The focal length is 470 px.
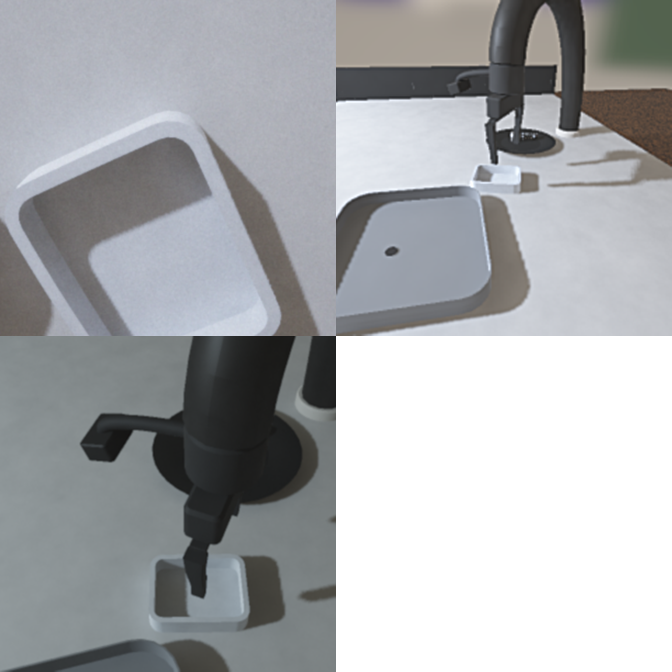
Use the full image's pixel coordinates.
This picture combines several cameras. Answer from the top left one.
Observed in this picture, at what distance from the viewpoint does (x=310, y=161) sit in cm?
21.4

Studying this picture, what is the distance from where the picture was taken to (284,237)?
0.225 meters

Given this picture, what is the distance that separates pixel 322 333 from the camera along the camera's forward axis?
24.1 cm

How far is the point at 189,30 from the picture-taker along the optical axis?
19.8cm

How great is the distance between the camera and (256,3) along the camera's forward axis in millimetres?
194

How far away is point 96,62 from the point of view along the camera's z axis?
7.97 inches

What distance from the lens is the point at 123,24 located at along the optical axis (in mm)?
198

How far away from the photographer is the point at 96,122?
21.0cm
